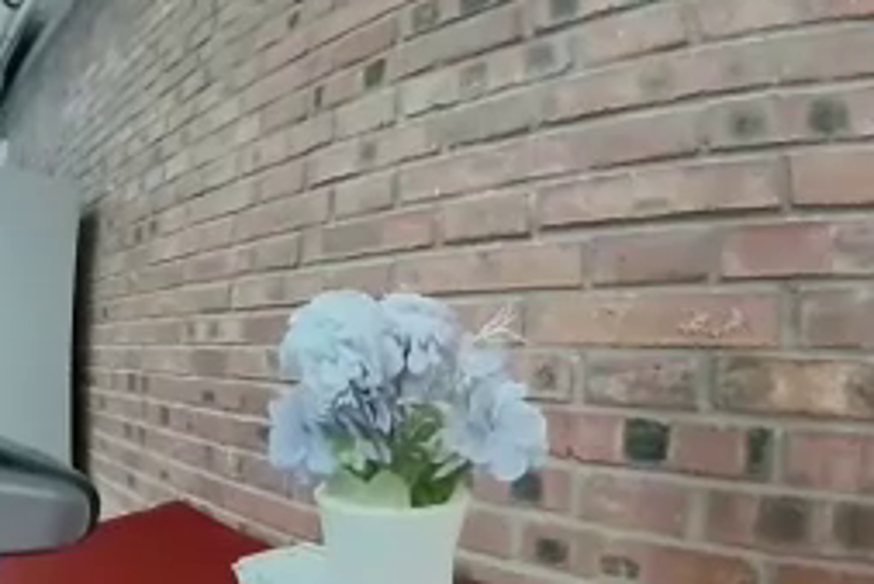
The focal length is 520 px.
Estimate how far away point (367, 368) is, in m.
0.198
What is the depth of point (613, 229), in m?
0.475
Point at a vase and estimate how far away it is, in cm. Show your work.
Location: (385, 554)
Endpoints: (323, 545), (454, 552)
Size in the image = √((454 − 323)² + (552 − 545)²) = 131 px
True size ≈ 6.4 cm
Depth = focal length × true size / size in the image = 520 × 6.4 / 131 = 25.4 cm
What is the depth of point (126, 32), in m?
1.274
